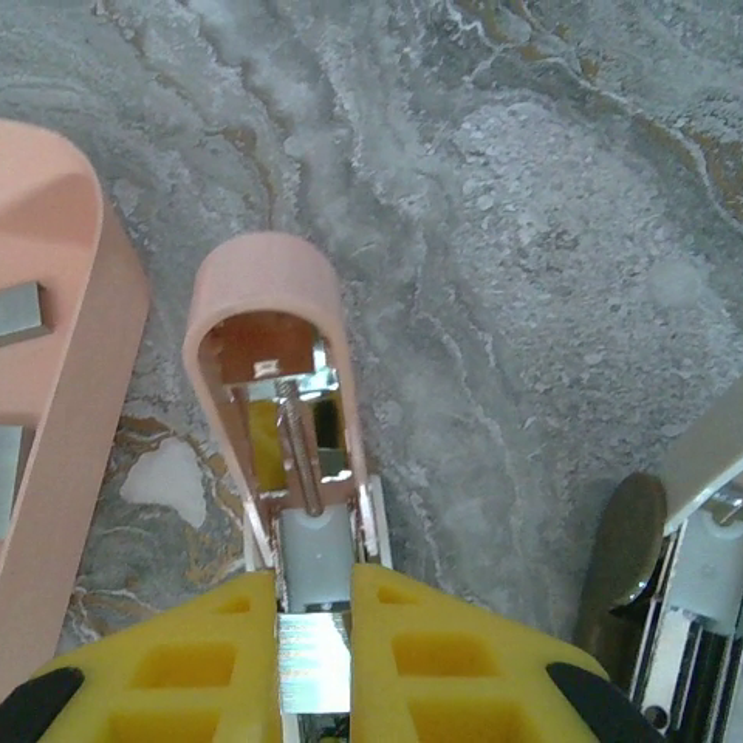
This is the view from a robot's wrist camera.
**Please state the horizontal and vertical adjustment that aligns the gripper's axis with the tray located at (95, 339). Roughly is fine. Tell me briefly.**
Shift 4 cm left and 3 cm up.

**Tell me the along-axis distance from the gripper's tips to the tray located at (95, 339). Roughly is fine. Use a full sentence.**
Along where the gripper points, the separation between its tips and the tray located at (95, 339) is 4 cm.

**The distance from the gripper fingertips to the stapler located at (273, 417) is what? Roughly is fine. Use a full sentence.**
The distance from the fingertips to the stapler located at (273, 417) is 3 cm.

